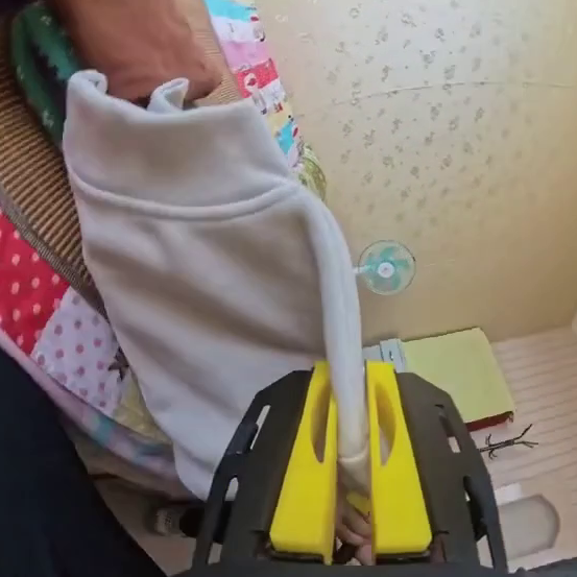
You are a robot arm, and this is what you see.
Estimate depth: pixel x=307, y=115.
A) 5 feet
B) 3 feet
A
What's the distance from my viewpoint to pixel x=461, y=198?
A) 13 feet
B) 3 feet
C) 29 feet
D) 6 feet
D
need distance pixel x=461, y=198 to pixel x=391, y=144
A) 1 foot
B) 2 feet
B
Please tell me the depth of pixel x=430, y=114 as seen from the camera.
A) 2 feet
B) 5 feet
B
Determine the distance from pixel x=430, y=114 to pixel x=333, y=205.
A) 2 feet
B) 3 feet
B
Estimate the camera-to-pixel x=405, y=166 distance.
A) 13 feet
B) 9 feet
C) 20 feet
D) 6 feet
D
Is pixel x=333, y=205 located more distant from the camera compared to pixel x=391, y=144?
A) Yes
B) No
A
